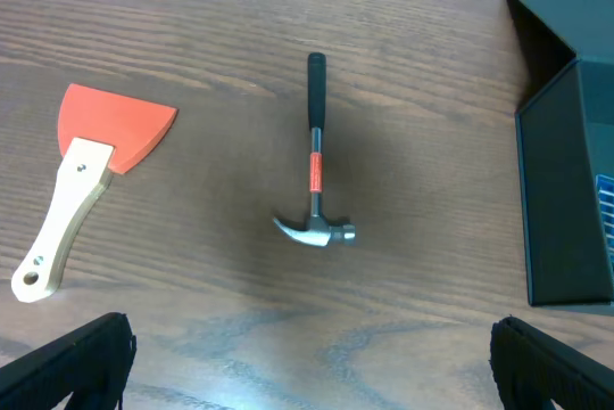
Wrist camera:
Operator: In the camera image, with column numbers increasing rightward, does the scraper at (x=84, y=171) have a smaller or larger column number than the gripper?
Robot: Smaller.
Operator: If the scraper at (x=84, y=171) were moved slightly rightward in the frame, would it get farther from the hammer at (x=315, y=160) in the image?
Robot: No.
